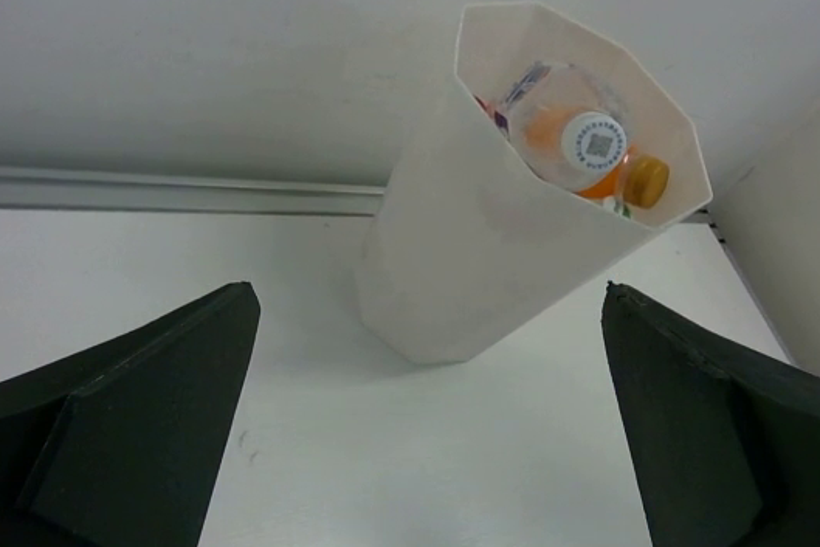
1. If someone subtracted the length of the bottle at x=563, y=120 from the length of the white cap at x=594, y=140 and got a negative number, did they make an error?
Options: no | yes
no
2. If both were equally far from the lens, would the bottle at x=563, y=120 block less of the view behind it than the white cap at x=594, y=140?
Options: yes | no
no
